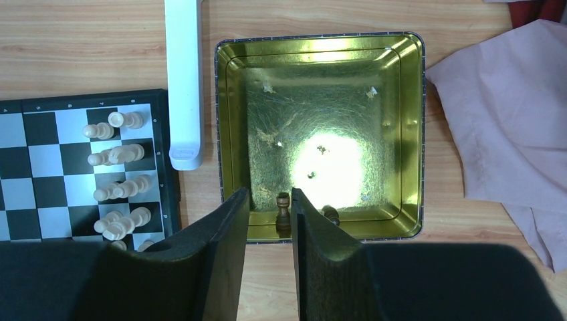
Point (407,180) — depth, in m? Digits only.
0.268
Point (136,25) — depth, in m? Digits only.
0.283
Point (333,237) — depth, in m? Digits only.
0.084
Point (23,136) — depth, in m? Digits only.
0.281
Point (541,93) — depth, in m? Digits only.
0.253
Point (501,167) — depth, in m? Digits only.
0.257
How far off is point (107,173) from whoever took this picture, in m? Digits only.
0.282
